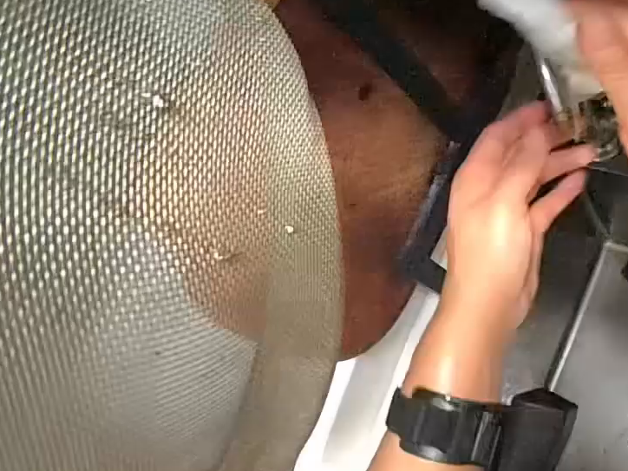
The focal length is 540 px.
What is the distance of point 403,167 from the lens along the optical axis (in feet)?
1.210

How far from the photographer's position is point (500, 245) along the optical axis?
0.850 ft

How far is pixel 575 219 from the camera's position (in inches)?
23.19

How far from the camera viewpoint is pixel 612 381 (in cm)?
52.2

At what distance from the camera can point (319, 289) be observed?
151 mm

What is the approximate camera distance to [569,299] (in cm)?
57.1

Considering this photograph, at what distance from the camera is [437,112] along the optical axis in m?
0.378
